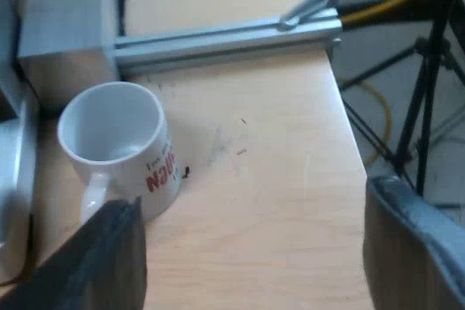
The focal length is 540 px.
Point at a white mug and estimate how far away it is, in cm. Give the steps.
Pixel: (151, 171)
Edges: (73, 166), (170, 140)
Apparent span = sqrt((170 - 73)^2 + (166 - 140)^2) = 100 px
Real span ≈ 7.7 cm
Depth = focal length * real span / apparent span = 540 * 7.7 / 100 = 41.6 cm
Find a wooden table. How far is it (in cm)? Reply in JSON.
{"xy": [274, 151], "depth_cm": 51.3}
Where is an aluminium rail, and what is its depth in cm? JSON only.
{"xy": [229, 40], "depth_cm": 56.6}
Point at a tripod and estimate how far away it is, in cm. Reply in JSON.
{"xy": [429, 71], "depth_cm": 105.9}
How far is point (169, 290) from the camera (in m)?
0.43
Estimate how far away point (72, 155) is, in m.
0.41
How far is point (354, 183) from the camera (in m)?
0.49
